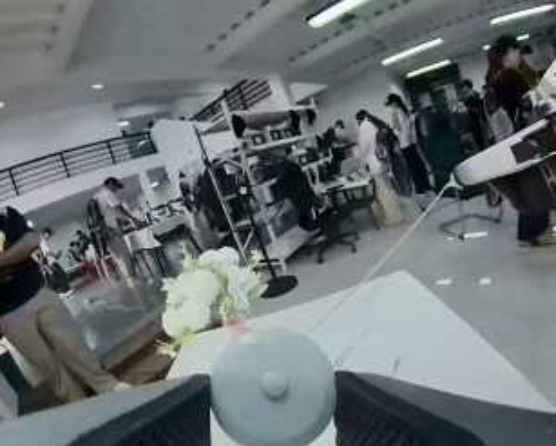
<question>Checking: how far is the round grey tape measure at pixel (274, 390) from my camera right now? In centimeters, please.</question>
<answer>About 9cm.</answer>
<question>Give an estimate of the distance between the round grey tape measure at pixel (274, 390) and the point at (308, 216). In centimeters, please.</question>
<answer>Best guess: 310cm.</answer>
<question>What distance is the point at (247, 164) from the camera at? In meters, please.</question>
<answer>It's about 3.01m away.</answer>
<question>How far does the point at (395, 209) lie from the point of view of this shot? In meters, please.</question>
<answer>About 3.37m from the camera.</answer>
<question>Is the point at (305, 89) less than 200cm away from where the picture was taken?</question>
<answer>Nope.</answer>
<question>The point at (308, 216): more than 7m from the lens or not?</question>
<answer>Nope.</answer>
